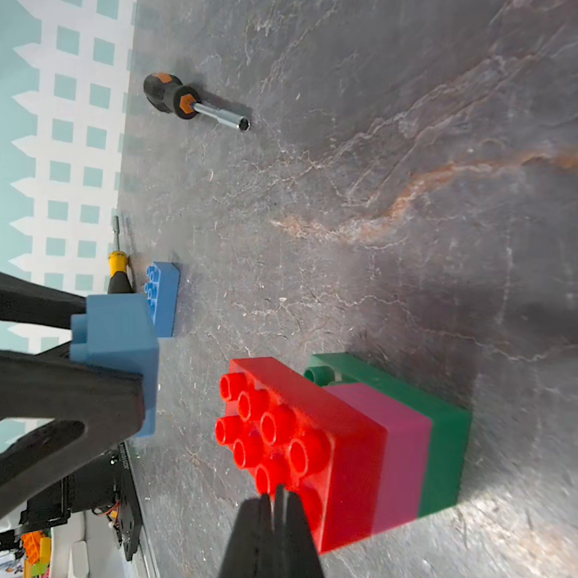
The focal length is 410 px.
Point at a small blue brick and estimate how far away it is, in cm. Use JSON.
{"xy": [115, 339], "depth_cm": 12.0}
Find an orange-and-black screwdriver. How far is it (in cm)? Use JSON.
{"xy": [176, 99], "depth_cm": 35.1}
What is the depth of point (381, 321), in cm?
17.2
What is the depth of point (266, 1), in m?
0.264
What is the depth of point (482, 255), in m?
0.134
